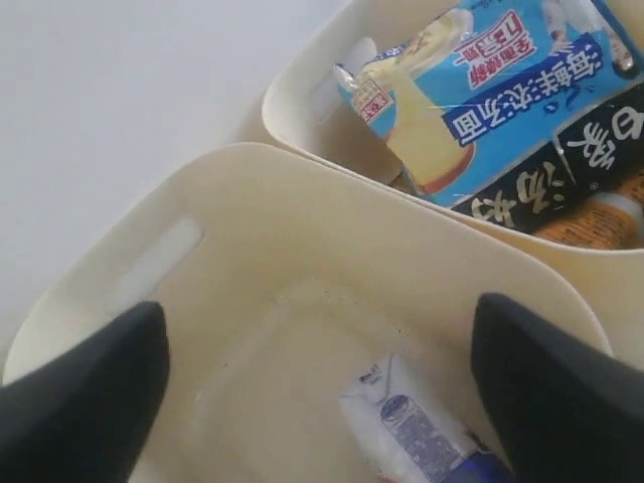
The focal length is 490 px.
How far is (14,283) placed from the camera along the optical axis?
25.3cm

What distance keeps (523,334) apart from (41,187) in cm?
22.8

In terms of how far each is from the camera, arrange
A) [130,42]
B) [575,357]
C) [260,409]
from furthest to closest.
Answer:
[260,409] > [130,42] > [575,357]

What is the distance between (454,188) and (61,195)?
0.209 metres

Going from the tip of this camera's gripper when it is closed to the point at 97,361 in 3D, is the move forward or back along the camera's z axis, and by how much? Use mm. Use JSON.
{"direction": "back", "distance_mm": 33}

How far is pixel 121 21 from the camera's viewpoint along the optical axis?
234mm

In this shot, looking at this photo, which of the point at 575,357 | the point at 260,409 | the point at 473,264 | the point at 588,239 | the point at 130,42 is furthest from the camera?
the point at 260,409

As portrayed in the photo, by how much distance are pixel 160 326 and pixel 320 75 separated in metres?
0.249

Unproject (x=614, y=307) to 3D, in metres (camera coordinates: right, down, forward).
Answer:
(0.116, 0.035, 0.198)

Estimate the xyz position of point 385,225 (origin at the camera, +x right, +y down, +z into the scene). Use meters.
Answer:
(0.032, 0.003, 0.239)

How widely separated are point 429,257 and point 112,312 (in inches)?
7.09

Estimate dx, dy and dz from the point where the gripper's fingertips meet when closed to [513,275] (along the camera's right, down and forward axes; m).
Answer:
(0.071, -0.011, 0.068)

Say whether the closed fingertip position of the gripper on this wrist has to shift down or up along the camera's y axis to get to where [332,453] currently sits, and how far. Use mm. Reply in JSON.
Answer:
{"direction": "down", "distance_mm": 109}

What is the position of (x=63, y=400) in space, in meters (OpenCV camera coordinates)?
(-0.038, 0.027, 0.075)

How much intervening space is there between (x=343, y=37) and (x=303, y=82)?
4.4cm

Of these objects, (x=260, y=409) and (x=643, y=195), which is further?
(x=260, y=409)

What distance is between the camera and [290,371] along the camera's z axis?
34.1 centimetres

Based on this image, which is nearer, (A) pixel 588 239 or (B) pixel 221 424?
(A) pixel 588 239

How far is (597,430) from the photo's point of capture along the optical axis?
0.235 ft

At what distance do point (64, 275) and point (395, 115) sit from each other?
0.658 ft

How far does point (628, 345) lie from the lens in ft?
0.757

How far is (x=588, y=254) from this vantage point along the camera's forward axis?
0.173 metres

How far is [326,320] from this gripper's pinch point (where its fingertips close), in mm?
237

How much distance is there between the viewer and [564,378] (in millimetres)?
81

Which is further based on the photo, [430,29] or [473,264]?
[430,29]

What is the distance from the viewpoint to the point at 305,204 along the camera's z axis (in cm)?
27.3

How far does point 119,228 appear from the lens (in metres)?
0.270
